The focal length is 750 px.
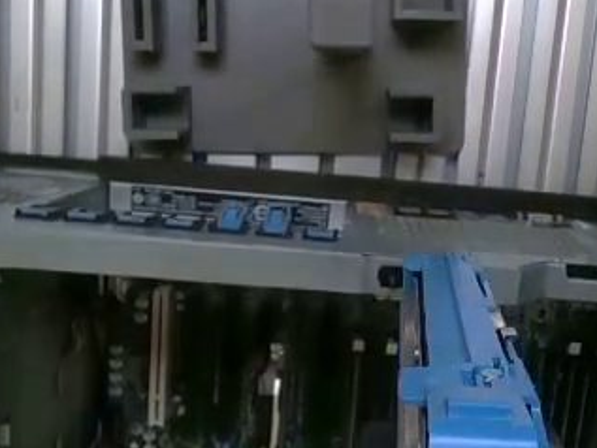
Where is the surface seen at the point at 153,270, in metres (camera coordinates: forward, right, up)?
(0.311, -0.057, -0.019)

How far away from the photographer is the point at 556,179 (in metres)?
0.46

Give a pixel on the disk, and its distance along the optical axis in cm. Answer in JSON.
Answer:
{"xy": [467, 411], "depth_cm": 12.3}

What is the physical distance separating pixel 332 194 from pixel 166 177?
100 millimetres

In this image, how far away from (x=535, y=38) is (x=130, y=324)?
12.00 inches

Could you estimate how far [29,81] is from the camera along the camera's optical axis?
0.47m

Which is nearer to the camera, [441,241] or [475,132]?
[441,241]

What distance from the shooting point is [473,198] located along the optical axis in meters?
0.45

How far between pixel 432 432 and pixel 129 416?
1.287 feet

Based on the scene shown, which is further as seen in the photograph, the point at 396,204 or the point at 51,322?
the point at 396,204

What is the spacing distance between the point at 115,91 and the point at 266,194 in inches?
4.41

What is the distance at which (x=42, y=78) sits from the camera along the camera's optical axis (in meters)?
0.47

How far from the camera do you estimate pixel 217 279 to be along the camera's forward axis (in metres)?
0.31

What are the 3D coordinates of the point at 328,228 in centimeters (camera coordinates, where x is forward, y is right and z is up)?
(34.7, 1.5, -0.2)

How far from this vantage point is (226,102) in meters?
0.47

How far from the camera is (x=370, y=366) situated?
459 mm

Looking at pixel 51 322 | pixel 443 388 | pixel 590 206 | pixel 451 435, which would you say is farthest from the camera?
pixel 590 206

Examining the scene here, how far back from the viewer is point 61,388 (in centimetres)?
42.2
